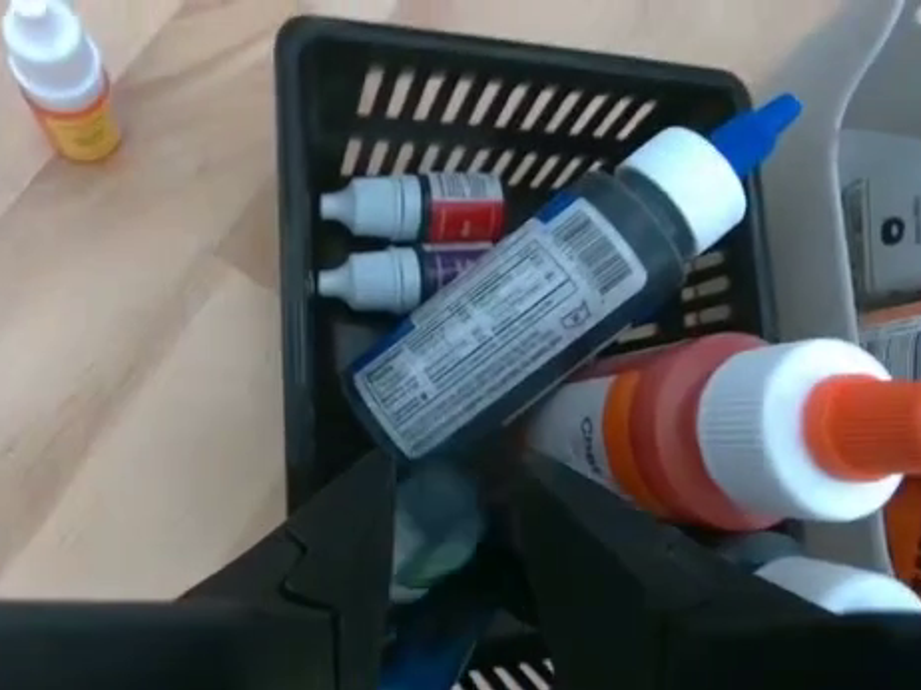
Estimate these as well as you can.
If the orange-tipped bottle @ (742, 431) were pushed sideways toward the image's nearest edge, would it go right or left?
right
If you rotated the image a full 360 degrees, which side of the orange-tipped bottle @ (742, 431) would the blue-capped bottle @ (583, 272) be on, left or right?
left
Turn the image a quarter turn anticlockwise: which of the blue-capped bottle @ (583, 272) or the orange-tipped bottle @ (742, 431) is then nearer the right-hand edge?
the orange-tipped bottle
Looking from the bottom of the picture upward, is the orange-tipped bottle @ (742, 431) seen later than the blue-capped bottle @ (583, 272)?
no
